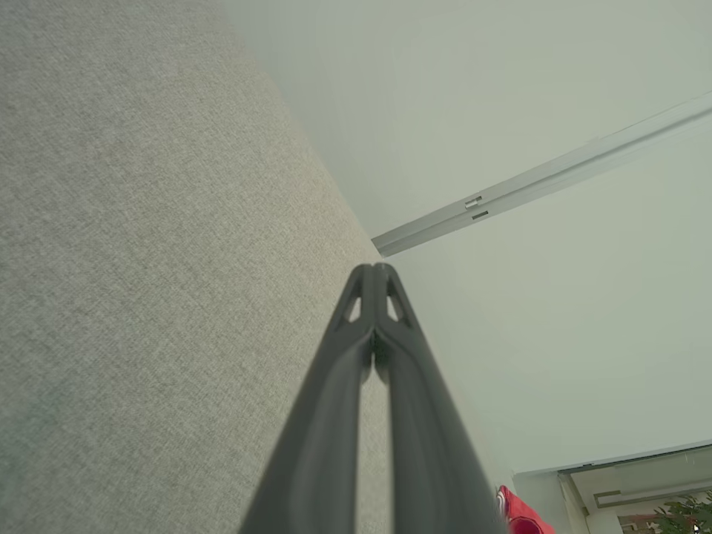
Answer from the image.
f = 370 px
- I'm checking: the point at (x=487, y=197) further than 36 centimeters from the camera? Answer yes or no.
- yes
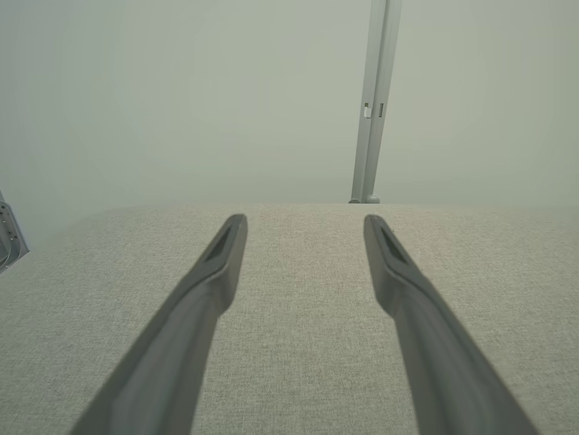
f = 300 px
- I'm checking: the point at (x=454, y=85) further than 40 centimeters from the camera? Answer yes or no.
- yes
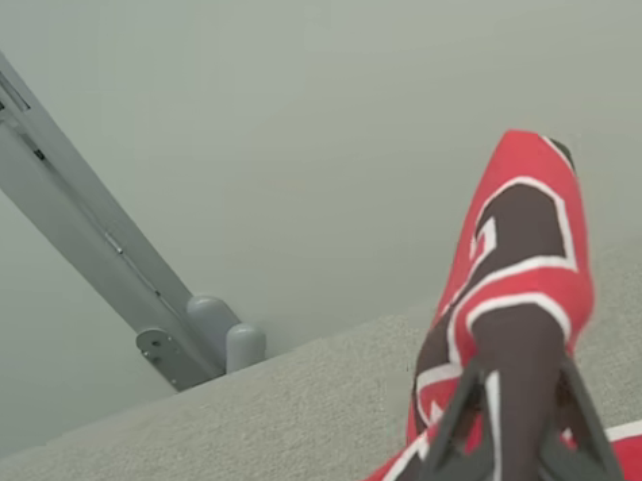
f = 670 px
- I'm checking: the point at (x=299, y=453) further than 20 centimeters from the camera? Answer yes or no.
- yes
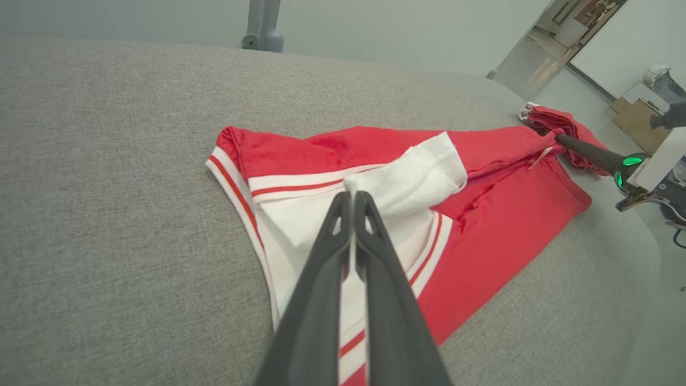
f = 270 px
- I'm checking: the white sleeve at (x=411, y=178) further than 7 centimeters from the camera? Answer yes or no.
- yes
